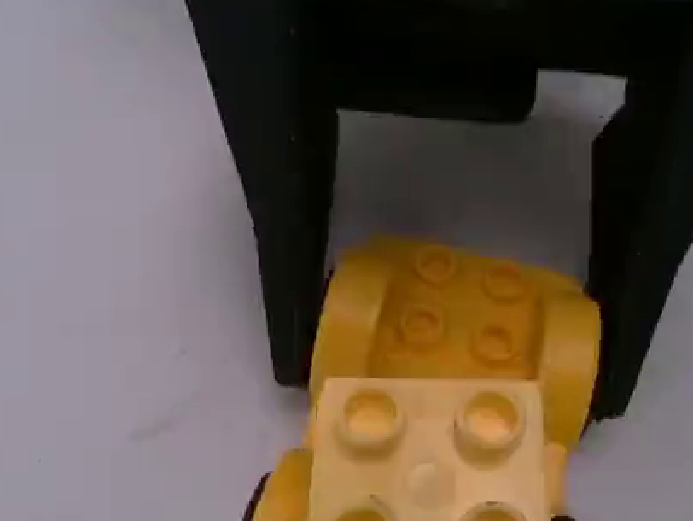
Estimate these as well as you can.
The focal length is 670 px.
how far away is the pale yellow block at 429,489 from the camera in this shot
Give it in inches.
Roughly 3.3 in
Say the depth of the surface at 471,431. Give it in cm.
Roughly 8.7 cm
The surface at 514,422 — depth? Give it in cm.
Roughly 8.9 cm
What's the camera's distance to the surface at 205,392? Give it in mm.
Roughly 155 mm
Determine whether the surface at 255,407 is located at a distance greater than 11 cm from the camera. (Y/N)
Y
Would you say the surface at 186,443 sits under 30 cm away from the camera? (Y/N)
Y
